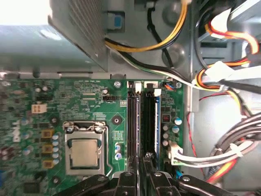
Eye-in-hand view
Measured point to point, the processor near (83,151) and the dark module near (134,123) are 0.069 meters apart.
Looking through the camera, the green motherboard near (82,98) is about 0.194 meters away.
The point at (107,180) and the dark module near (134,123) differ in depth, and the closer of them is the point at (107,180).
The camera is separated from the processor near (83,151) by 0.192 meters.
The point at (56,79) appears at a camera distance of 0.193 meters.
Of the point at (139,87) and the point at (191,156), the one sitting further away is the point at (191,156).
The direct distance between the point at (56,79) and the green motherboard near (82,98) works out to 0.039 meters.
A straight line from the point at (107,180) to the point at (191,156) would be 0.151 meters long.
